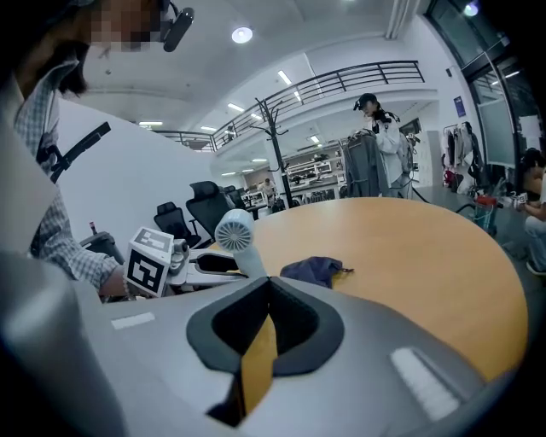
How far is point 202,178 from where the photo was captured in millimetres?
2689

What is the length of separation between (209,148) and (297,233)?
5.523m

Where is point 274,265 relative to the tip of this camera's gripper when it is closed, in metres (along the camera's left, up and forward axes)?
(-0.012, -0.073, 0.207)

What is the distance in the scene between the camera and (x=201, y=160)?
2703mm

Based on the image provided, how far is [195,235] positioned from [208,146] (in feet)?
13.656

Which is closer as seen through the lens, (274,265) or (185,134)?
(274,265)

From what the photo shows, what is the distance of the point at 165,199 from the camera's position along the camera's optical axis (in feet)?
6.182

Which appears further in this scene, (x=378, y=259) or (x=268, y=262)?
(x=268, y=262)

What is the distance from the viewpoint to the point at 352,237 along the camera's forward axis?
1.057 ft

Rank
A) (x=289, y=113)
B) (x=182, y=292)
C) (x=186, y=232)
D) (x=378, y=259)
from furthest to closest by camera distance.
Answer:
(x=289, y=113) > (x=186, y=232) > (x=378, y=259) > (x=182, y=292)

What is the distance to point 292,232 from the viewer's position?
476 mm

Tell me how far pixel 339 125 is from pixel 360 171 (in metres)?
3.512

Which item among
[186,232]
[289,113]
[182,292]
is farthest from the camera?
[289,113]

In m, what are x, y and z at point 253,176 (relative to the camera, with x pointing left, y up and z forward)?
(0.897, 1.872, 6.011)

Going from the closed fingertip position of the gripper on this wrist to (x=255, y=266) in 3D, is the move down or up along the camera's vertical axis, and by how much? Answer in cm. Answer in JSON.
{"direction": "down", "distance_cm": 3.4}

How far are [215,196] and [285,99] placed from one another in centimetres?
399.9

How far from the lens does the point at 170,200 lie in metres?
1.957

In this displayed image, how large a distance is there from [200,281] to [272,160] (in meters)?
3.626

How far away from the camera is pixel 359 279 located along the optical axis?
191 mm

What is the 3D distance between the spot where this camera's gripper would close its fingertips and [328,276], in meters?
0.152

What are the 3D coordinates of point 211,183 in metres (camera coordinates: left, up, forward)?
(0.608, 0.319, 1.191)

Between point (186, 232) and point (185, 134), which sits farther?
point (185, 134)

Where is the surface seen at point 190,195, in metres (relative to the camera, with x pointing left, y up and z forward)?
(1.666, 0.411, 2.357)

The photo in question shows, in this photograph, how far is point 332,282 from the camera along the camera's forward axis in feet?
0.682

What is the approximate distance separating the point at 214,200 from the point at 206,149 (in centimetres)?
444.5

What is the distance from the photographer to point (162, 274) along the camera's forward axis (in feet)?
0.427

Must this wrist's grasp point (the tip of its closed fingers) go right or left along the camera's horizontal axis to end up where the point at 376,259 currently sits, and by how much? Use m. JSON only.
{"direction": "right", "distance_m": 0.221}
